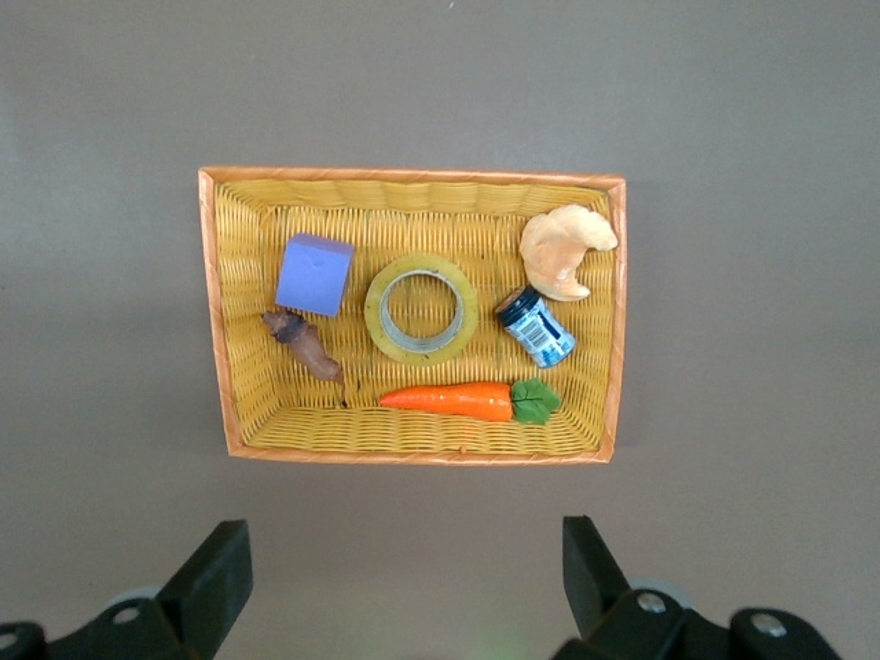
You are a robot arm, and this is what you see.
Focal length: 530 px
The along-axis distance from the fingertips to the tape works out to 37 cm.
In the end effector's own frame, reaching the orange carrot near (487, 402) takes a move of 6 cm to the right, 6 cm down and 39 cm forward.
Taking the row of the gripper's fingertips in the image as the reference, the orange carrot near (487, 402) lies above it.
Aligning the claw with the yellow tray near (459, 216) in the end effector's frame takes 3 cm to the right and 13 cm up.
